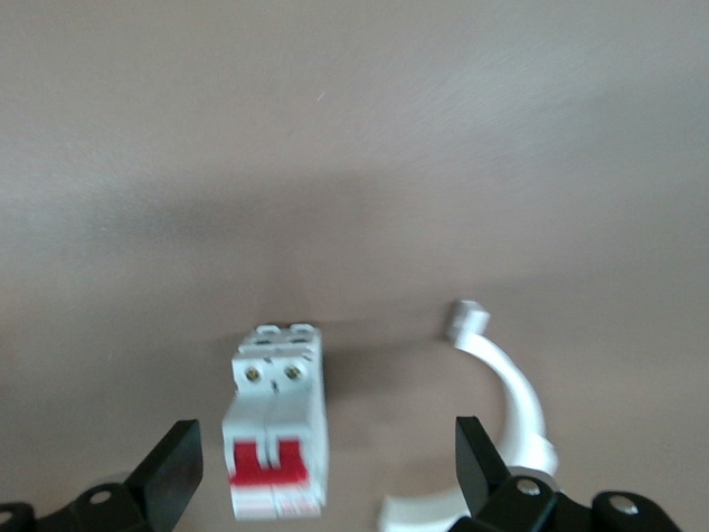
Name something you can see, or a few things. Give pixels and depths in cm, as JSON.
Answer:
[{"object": "circuit breaker", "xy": [274, 423], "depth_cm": 17.1}]

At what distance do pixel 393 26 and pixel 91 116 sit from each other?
147mm

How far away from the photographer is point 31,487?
24.9 cm

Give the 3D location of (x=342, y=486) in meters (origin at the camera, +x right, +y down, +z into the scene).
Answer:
(-0.007, 0.130, 0.252)

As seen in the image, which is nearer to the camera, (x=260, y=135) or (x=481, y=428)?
(x=481, y=428)

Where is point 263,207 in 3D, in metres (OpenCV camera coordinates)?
(-0.045, -0.029, 0.214)

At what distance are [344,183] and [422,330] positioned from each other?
0.09 meters

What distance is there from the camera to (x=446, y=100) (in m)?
0.20

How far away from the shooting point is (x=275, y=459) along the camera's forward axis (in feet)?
0.56

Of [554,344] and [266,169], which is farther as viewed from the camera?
[554,344]

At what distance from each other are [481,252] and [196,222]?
144 mm

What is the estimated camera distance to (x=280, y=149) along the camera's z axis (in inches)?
8.17

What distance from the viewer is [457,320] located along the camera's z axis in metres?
0.23

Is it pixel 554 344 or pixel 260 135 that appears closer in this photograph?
pixel 260 135

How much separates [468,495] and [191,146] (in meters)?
0.19

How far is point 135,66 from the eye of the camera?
0.651ft

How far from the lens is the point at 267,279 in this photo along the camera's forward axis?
0.22 m

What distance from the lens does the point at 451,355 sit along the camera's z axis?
0.765ft
